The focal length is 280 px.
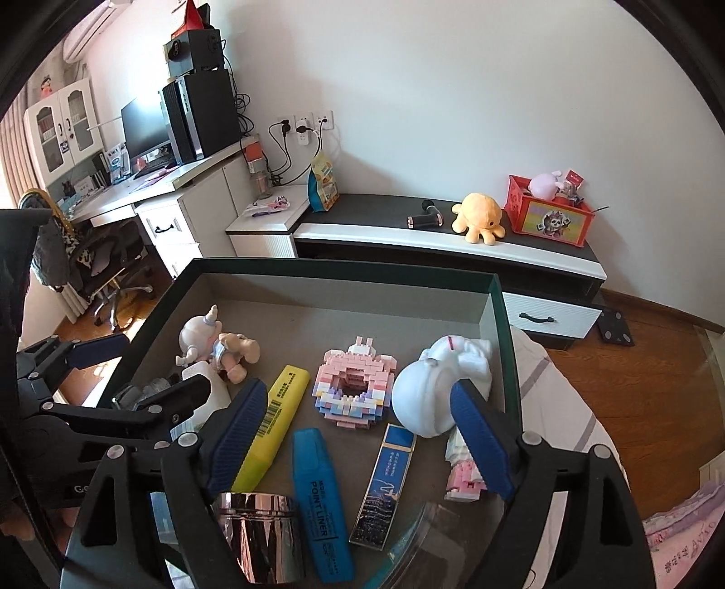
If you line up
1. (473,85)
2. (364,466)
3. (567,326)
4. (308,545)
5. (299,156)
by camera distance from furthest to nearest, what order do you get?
(299,156), (567,326), (473,85), (364,466), (308,545)

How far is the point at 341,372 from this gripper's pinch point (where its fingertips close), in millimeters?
51

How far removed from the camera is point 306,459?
0.149m

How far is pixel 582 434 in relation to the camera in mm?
145

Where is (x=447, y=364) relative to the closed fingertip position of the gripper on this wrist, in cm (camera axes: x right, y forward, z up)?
(5.0, 2.3, 0.6)

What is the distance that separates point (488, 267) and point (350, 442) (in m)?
0.865

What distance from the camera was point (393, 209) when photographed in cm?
103.3

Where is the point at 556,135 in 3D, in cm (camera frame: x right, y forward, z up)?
(78.3, 72.0, 68.8)

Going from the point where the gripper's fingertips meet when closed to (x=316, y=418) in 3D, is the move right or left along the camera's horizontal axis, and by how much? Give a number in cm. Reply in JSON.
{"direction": "left", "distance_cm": 2.9}

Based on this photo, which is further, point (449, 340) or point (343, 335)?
point (343, 335)

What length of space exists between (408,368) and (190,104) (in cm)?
111.8

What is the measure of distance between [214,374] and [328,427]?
8.9 centimetres

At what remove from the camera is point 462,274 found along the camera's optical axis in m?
0.199

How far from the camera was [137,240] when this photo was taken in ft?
4.155

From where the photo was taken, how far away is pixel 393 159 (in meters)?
1.020

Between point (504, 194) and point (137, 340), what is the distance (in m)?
1.251

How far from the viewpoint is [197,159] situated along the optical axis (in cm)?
84.2

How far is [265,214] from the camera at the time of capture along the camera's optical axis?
1.019 m

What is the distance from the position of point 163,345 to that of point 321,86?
1117 mm

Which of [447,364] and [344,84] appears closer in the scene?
[447,364]

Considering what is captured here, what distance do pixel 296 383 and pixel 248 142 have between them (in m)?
1.207

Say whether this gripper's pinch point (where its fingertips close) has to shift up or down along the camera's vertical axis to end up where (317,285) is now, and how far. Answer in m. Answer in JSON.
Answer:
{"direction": "up", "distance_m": 0.058}

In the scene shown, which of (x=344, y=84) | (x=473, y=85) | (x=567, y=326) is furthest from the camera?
(x=567, y=326)

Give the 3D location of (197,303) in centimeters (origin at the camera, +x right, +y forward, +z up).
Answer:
(-16.1, 25.0, 0.7)

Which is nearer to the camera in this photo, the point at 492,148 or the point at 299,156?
the point at 492,148

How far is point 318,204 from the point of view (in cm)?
104.7

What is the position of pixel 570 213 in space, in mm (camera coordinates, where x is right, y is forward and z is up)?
(779, 752, 353)
